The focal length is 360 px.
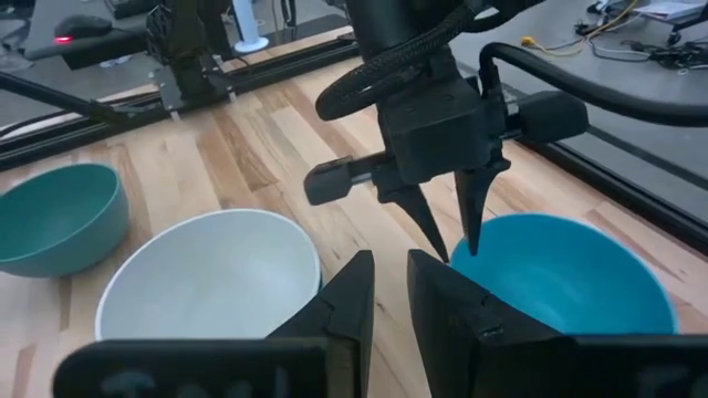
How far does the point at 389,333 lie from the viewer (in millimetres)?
327

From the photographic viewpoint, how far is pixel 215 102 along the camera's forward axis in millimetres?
668

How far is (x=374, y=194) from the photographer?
1.513 feet

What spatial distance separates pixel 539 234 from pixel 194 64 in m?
0.608

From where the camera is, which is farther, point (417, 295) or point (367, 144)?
point (367, 144)

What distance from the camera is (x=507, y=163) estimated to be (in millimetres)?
235

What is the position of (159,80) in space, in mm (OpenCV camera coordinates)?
(-380, -234, 692)

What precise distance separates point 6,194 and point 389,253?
44.5 centimetres

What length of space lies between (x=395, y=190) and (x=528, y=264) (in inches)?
6.64

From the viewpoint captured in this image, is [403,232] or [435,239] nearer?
[435,239]

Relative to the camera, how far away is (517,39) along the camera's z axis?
9.317 ft

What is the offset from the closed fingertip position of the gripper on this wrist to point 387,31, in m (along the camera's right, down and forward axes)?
(0.008, -0.119, 0.103)

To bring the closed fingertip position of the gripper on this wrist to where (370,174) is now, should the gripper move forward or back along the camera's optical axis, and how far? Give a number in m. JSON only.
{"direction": "forward", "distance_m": 0.147}

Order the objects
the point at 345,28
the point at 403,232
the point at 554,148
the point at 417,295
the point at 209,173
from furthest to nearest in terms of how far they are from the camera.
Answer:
the point at 345,28 → the point at 209,173 → the point at 554,148 → the point at 403,232 → the point at 417,295

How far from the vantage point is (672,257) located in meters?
0.356

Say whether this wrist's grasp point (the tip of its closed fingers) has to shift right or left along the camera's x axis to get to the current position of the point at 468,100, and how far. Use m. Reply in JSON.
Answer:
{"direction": "right", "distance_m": 0.046}

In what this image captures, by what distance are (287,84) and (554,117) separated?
1.892 feet

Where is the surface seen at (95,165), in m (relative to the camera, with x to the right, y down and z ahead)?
(-0.317, -0.043, 0.434)

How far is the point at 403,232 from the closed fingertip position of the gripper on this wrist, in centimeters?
30.4

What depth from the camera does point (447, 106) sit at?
0.183 m

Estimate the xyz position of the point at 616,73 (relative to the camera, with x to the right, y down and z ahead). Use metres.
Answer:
(1.719, -0.837, 2.342)

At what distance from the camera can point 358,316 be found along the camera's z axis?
2.57 inches

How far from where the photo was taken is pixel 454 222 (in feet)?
1.358

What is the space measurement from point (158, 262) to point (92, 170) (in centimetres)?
24.2

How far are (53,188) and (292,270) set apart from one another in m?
0.360

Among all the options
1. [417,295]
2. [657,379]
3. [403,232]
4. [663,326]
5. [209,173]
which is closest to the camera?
[657,379]

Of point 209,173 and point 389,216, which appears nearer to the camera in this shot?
point 389,216
